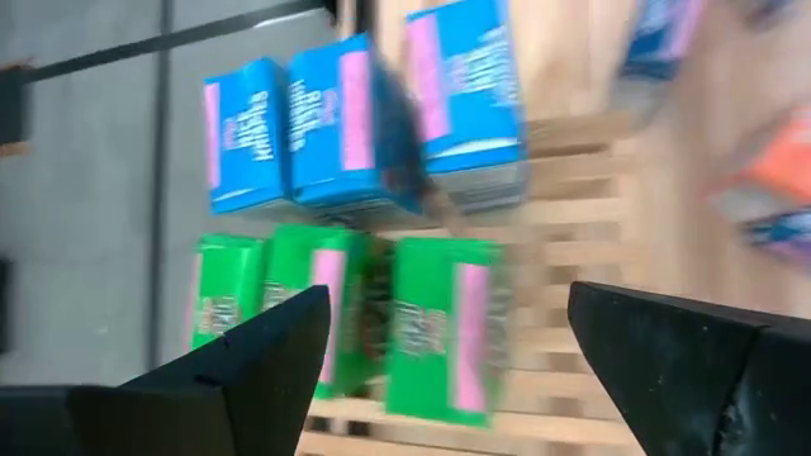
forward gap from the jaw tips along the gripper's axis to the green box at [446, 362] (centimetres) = 3
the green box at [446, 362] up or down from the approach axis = down
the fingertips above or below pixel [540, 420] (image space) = above
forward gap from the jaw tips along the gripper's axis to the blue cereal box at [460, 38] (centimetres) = 8
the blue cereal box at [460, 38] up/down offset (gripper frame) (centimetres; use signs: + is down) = -7
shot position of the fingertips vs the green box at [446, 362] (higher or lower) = higher
